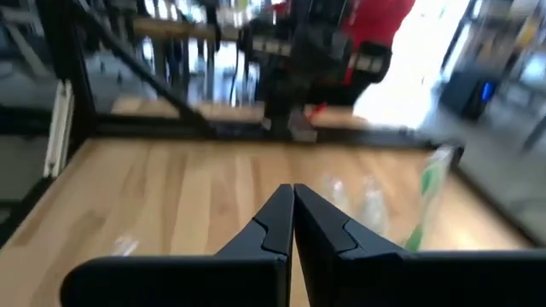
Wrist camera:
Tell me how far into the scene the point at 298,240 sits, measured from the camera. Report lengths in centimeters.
9.7 cm or so.
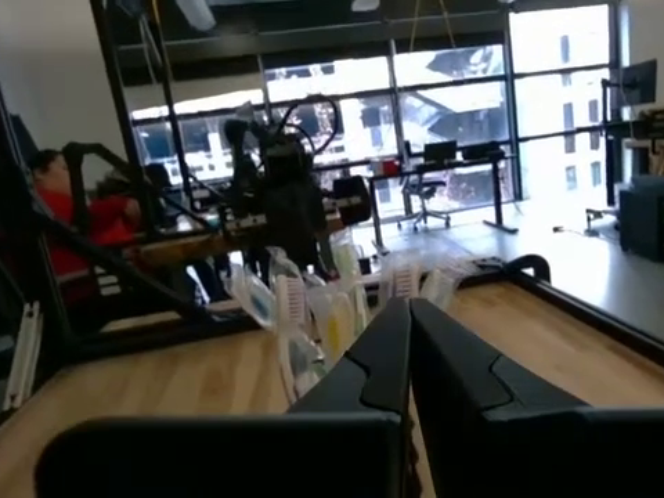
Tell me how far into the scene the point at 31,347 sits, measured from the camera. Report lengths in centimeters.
65.0 cm or so.
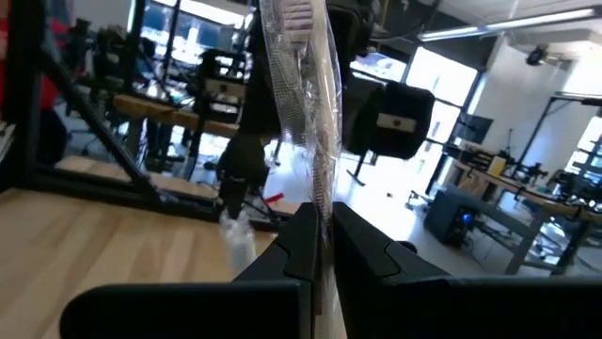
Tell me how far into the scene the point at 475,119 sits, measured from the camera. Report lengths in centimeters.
389.8 cm or so.
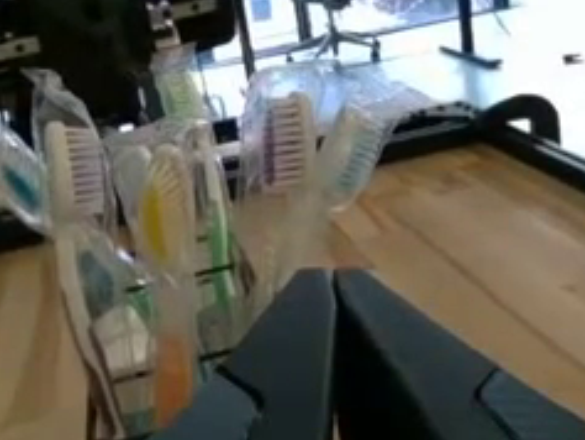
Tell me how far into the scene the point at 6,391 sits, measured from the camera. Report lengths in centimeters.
47.8 cm or so.
